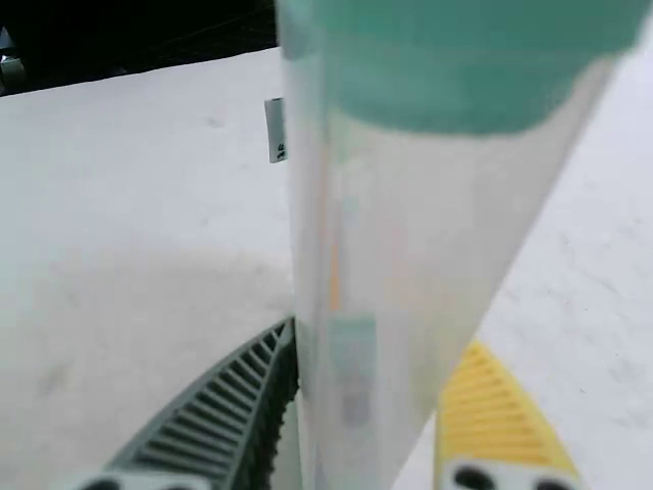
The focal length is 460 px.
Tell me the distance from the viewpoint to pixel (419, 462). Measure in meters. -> From where the picture was taken, pixel (419, 462) is about 0.211 meters away.
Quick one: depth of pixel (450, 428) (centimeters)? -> Pixel (450, 428) lies at roughly 9.0 centimeters from the camera.
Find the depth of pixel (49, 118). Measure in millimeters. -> Pixel (49, 118) lies at roughly 385 millimeters from the camera.
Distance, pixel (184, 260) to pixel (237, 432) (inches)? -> The 3D distance between pixel (184, 260) and pixel (237, 432) comes to 8.5 inches.
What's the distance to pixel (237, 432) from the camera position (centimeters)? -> From the lens, pixel (237, 432) is about 8.9 centimeters away.
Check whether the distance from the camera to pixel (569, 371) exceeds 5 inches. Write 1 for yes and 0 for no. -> 1
